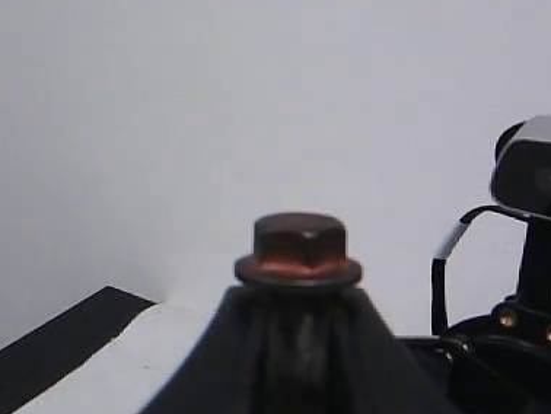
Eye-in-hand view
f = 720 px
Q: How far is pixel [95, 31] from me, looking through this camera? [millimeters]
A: The depth is 737 millimeters.
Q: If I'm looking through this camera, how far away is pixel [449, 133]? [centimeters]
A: Maybe 64.4 centimeters.
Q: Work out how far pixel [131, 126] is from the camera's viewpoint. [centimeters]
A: The depth is 76.4 centimeters.
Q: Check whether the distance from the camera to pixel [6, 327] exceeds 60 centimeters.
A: yes
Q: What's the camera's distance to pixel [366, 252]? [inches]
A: Around 28.4 inches.
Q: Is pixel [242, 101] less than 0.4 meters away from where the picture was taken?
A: no
